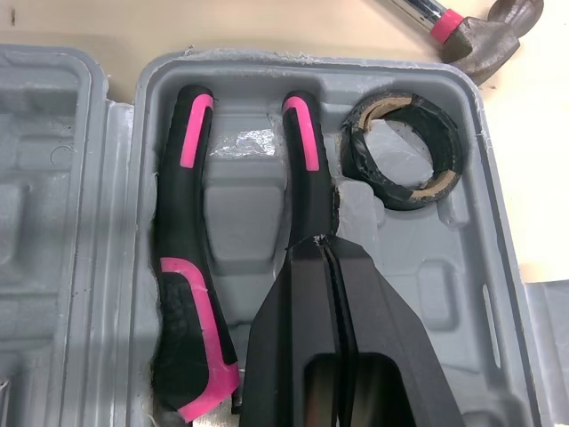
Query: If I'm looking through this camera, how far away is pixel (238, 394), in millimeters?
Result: Depth: 98 millimeters.
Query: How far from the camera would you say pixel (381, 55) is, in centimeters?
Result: The camera is 14.9 centimeters from pixel (381, 55).
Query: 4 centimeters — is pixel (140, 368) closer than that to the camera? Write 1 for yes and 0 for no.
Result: 0
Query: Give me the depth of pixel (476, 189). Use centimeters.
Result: The camera is 12.3 centimeters from pixel (476, 189).
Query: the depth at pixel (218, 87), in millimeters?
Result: 124 millimeters, roughly.
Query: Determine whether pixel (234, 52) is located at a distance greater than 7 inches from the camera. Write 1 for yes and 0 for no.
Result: 0
